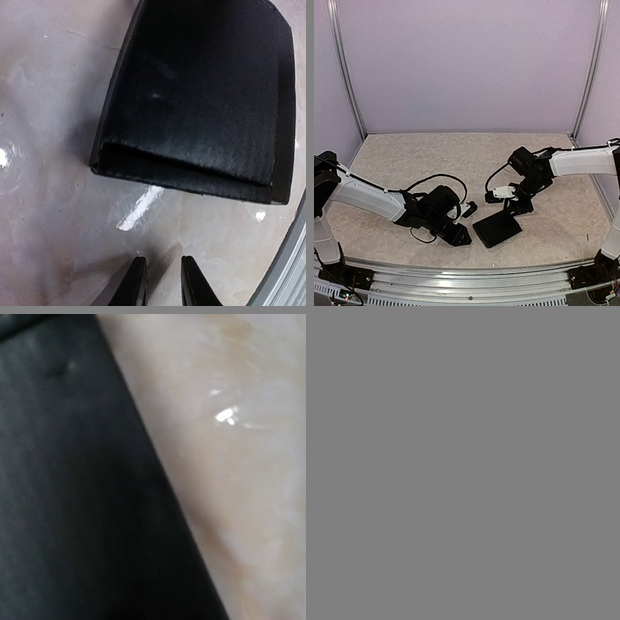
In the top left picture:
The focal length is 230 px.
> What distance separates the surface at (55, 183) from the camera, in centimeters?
8.4 centimeters
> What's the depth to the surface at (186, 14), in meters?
0.081 meters
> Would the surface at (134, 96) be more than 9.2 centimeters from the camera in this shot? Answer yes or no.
no
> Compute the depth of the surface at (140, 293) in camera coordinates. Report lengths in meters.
0.071 meters
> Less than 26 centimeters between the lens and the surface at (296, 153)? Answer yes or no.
yes
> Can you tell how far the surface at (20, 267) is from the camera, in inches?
2.9 inches
